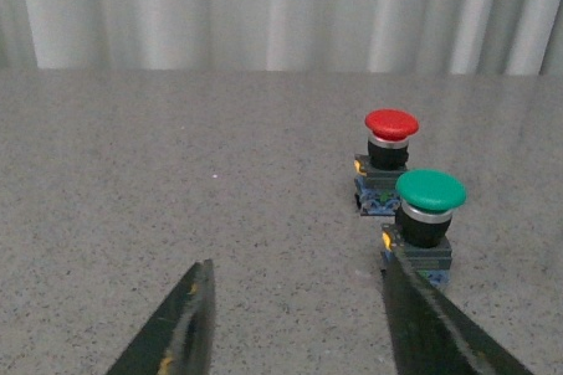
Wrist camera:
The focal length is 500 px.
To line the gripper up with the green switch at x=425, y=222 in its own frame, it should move 3.6 inches right and 3.7 inches down.
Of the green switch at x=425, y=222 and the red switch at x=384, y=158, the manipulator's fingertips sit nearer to the green switch.
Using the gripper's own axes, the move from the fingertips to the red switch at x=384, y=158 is 3.6 inches right, 4.1 inches down and 9.3 inches forward.
